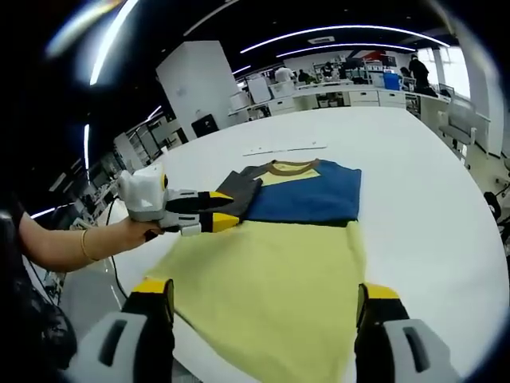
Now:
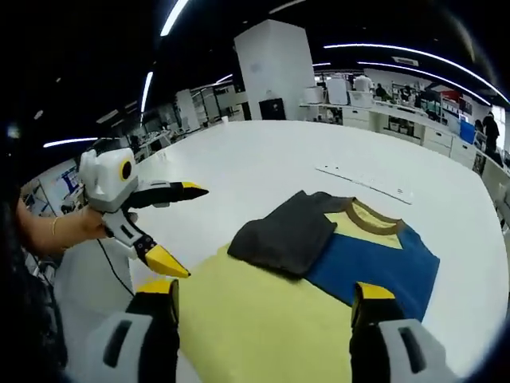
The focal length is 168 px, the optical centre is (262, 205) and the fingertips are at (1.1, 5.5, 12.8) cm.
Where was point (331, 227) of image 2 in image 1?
[258, 182]
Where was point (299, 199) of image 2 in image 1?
[231, 177]
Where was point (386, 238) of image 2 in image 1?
[304, 174]
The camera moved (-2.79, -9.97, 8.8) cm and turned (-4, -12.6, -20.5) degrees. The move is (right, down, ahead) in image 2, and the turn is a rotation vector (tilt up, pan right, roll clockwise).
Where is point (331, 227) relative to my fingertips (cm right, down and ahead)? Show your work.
In image 1: (258, 182)
Lens distortion: small
Corrected for the turn = (258, 182) rotated by (4, 12.6, 20.5) degrees = (306, 176)
Disparity in y = 176 - 227 = -51 px
Pixels from centre = 176 - 205 = -29 px
Depth = (focal length * move down - pixels from centre * move ahead) / disparity = (168 * (-9.97) - (-29) * 8.8) / (-51) = (-1674.96 - (-255.2)) / (-51) = -1419.76 / (-51) = 27.8 cm
Right of the camera ≈ 12.3 cm
Down from the camera ≈ 3.8 cm
From the fingertips = (right, down, depth) - fingertips = (12.3, 3.8, 27.8) - (1.1, 5.5, 12.8) = (11.2, -1.7, 15.0) cm
Between the fingers? no
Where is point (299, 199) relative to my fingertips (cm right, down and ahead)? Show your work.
In image 1: (231, 177)
Lens distortion: small
Corrected for the turn = (231, 177) rotated by (4, 12.6, 20.5) degrees = (281, 163)
Disparity in y = 163 - 199 = -36 px
Pixels from centre = 163 - 205 = -42 px
Depth = (focal length * move down - pixels from centre * move ahead) / disparity = (168 * (-9.97) - (-42) * 8.8) / (-36) = (-1674.96 - (-369.6)) / (-36) = -1305.36 / (-36) = 36.3 cm
Right of the camera = (x - centre x) * depth / focal length = (299 - 262) * 36.3 / 168 = 8.0 cm
Down from the camera = (y - centre y) * depth / focal length = (199 - 205) * 36.3 / 168 = -1.3 cm
From the fingertips = (right, down, depth) - fingertips = (8.0, -1.3, 36.3) - (1.1, 5.5, 12.8) = (6.9, -6.8, 23.5) cm
Between the fingers? no
